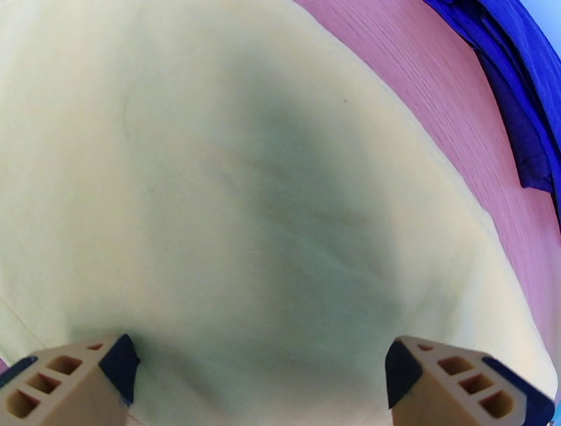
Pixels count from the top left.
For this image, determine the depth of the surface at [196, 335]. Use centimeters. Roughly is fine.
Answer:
10 centimeters
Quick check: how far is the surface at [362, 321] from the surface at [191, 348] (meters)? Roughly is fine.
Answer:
0.07 meters
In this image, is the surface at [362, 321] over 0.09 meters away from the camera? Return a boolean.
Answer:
True
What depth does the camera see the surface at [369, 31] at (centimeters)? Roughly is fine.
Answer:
14 centimeters
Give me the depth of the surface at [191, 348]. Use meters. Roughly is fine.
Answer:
0.10 meters
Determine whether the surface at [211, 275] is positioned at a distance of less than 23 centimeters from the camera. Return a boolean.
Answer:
True
